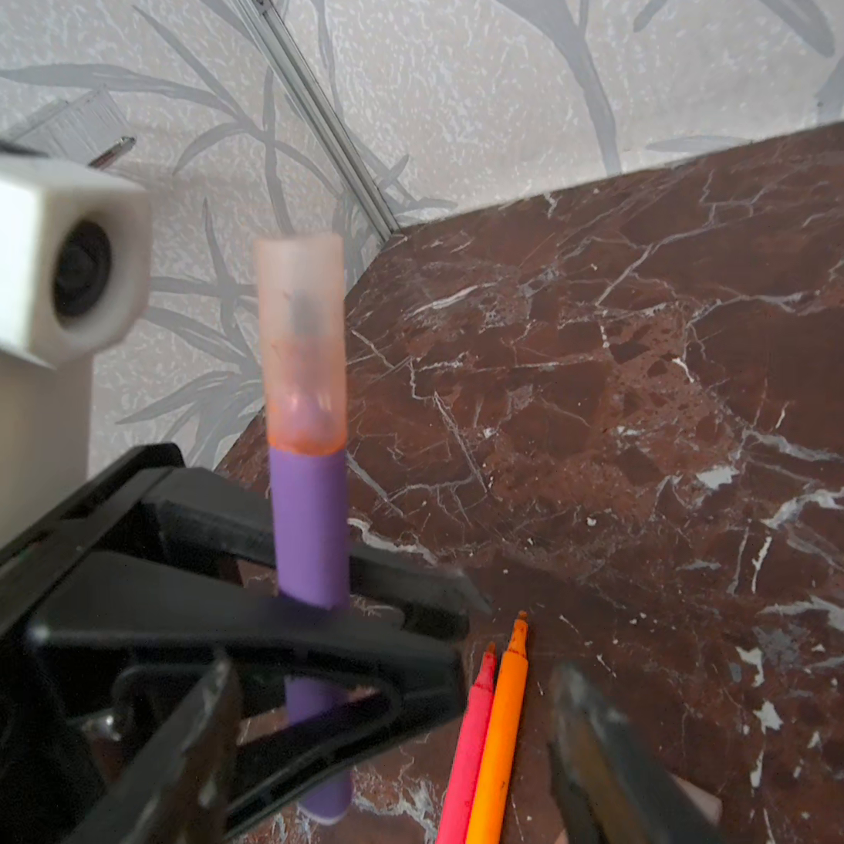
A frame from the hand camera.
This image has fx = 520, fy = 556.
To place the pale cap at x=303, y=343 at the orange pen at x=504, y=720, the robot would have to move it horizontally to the right in the image.
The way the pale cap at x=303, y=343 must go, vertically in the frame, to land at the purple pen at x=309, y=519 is down.
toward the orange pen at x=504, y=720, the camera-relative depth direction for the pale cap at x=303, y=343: farther
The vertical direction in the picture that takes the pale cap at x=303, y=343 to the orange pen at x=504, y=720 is down.
